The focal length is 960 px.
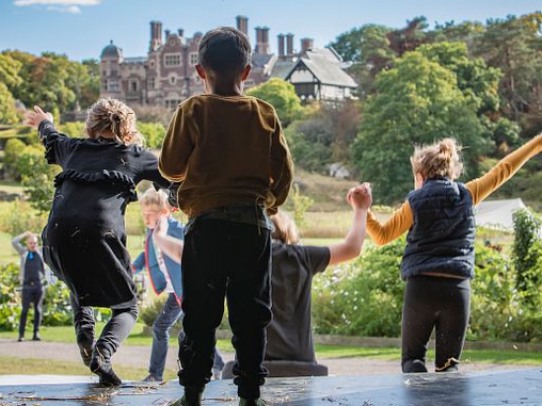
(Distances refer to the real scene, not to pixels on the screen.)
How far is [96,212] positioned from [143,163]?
0.28 metres

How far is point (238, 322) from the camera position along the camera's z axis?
9.88 ft

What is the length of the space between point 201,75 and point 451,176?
5.73ft

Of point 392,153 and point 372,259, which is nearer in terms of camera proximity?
point 372,259

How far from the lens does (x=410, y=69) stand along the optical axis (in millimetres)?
14421

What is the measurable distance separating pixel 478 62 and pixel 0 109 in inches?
291

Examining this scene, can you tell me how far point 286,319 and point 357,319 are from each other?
275 inches

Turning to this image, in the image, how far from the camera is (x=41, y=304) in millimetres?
11051

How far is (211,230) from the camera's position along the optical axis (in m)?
2.96

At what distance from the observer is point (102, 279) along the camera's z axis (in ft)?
12.1

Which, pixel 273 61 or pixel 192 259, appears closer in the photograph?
pixel 192 259

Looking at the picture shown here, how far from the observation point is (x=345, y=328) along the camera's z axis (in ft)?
36.4

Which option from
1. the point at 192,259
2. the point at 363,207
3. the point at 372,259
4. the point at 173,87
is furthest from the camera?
the point at 173,87

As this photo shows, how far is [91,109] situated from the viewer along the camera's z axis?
12.6ft

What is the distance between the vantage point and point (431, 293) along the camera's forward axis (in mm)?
4243

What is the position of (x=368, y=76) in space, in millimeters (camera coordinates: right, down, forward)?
(1460, -1898, 14408)

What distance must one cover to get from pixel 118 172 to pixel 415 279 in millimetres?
1436

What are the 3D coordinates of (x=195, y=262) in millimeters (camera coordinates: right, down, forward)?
(-232, 184, 2972)

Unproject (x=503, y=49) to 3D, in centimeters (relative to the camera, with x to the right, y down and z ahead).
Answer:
(357, -236, 1480)

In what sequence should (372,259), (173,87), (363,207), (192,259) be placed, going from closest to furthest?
(192,259) < (363,207) < (372,259) < (173,87)

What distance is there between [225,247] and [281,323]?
1134 millimetres

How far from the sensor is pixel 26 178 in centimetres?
1405

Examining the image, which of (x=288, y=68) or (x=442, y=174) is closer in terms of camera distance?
(x=442, y=174)
